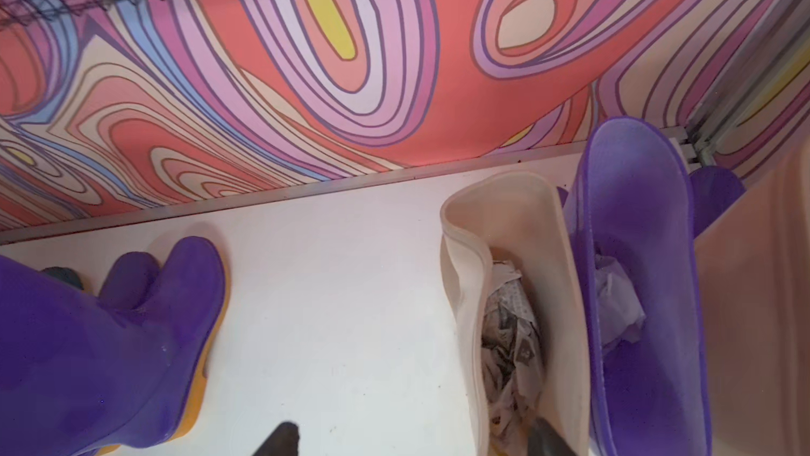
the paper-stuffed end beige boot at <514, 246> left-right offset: Right by 66 millimetres
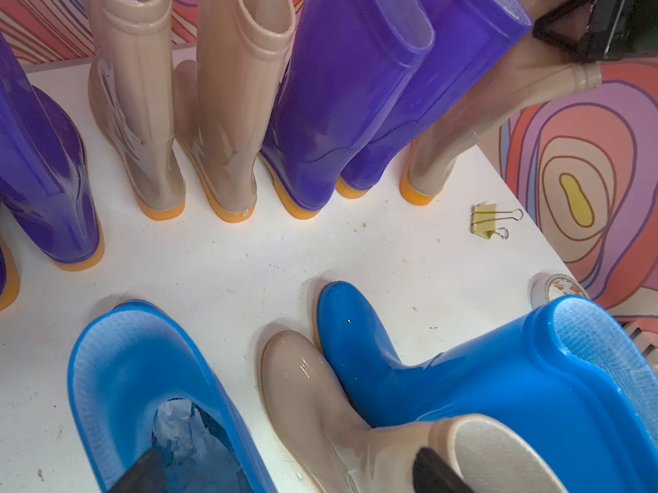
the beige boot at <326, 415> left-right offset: Right by 38 millimetres
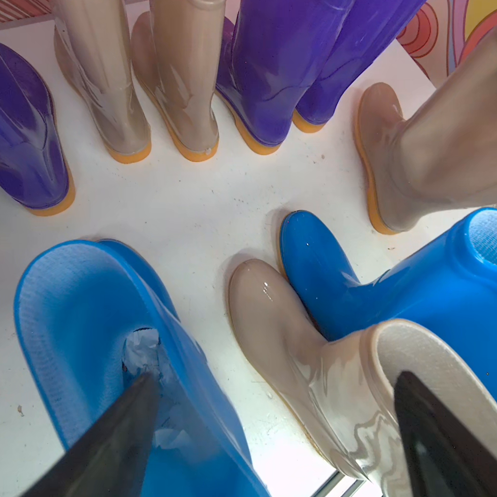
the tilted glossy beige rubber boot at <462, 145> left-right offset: Right by 211 millimetres
